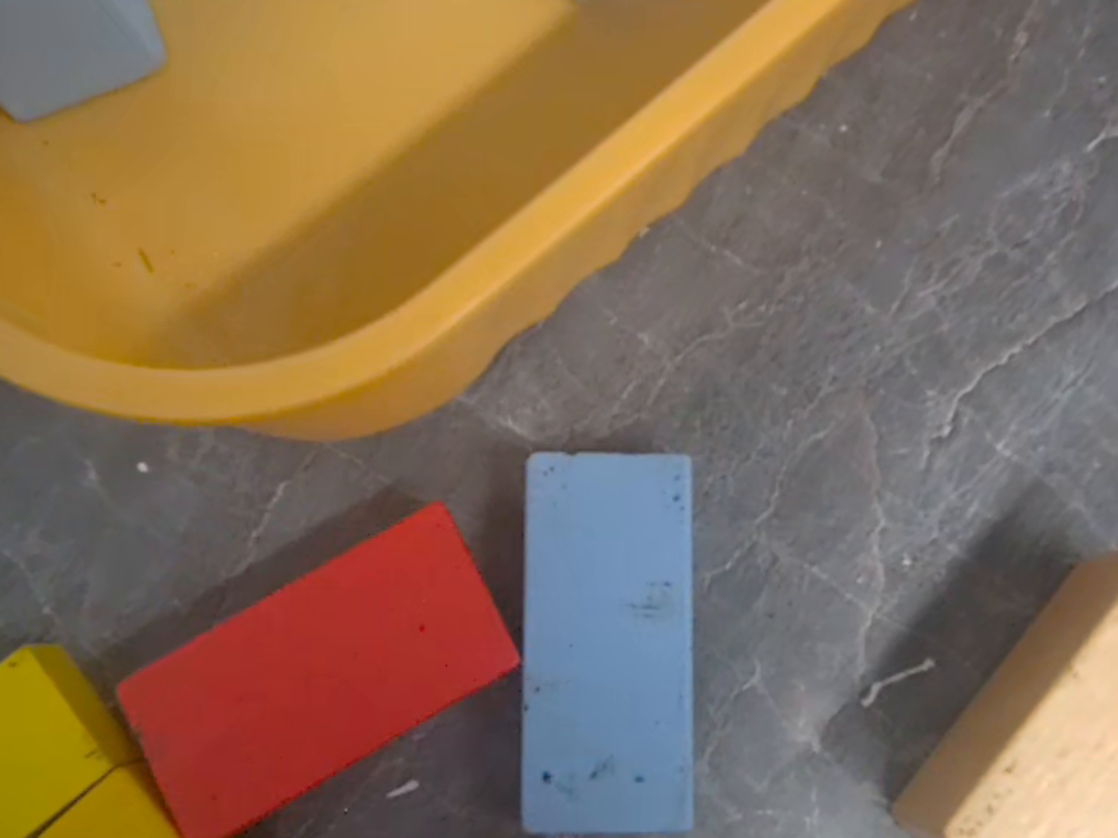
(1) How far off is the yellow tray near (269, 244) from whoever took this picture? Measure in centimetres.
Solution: It's about 18.7 centimetres away.
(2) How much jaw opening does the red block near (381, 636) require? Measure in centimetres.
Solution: The red block near (381, 636): about 2.9 centimetres.
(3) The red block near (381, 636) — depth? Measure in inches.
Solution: Around 6.6 inches.
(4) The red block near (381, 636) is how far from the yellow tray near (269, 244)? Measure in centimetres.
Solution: Roughly 7.3 centimetres in a straight line.
